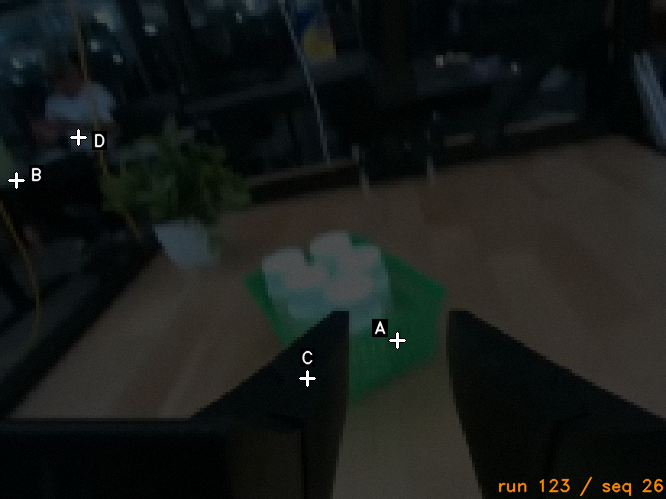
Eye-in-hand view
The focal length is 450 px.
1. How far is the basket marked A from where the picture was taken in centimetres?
roughly 30.7 centimeters
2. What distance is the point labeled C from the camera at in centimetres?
roughly 7.1 centimeters
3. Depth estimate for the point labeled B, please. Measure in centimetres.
roughly 225.4 centimeters
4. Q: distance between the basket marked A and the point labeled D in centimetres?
roughly 286.0 centimeters
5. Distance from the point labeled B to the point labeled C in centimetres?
roughly 268.6 centimeters
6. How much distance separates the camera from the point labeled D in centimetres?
roughly 264.3 centimeters
